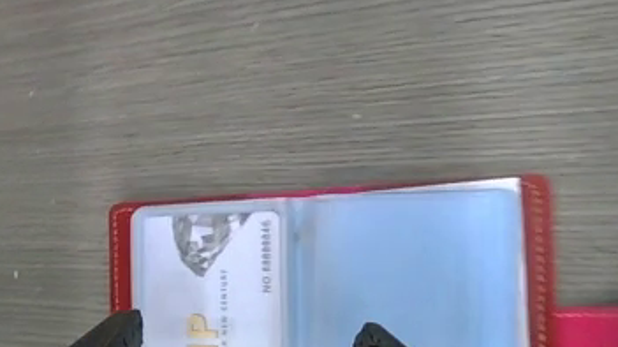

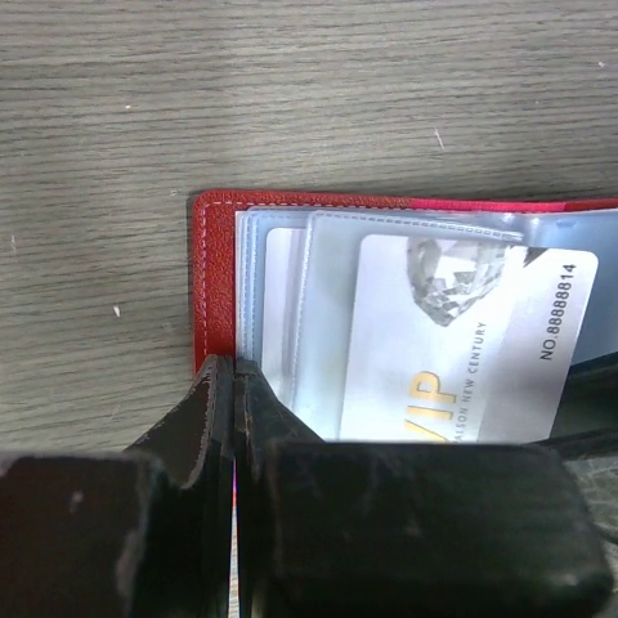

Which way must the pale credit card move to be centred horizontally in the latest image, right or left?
left
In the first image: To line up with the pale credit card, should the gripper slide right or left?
left
